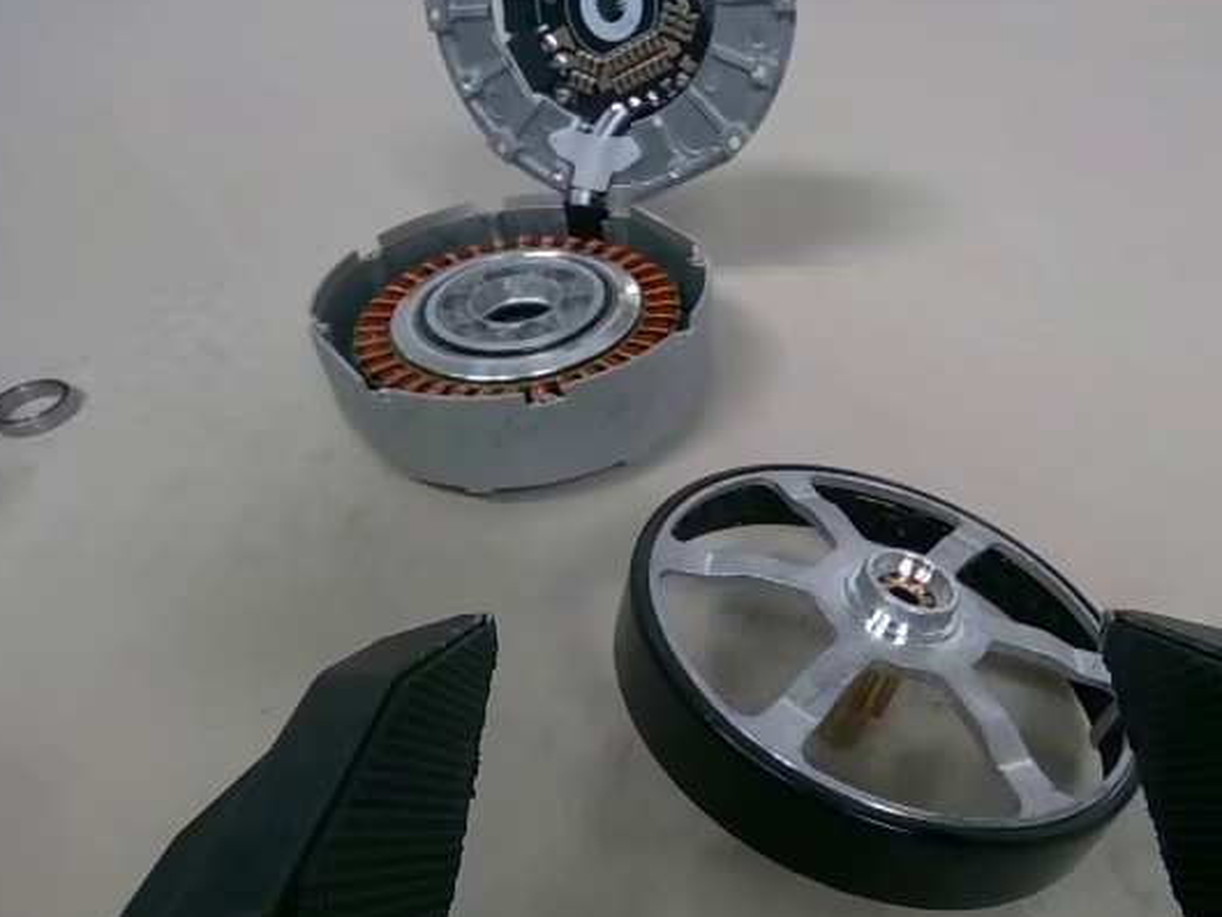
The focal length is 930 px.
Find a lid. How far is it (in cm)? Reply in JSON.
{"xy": [615, 91], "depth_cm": 23.9}
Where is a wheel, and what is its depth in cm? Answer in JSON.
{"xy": [932, 604], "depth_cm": 14.8}
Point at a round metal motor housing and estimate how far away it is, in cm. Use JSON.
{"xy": [486, 442], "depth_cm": 19.4}
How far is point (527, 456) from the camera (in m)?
0.196
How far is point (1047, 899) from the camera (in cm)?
13.9
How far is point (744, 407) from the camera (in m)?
0.227
